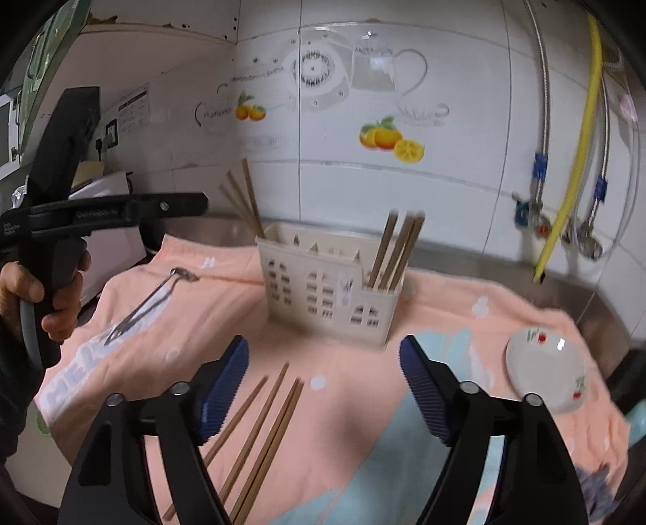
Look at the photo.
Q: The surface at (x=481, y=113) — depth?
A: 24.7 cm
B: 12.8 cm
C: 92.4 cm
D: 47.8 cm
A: A
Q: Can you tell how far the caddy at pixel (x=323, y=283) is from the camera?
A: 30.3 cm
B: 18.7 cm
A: A
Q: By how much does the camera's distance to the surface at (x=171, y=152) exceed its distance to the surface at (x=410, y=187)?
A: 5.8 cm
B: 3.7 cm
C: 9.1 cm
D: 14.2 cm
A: C
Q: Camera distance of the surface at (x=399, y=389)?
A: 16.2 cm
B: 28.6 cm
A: B
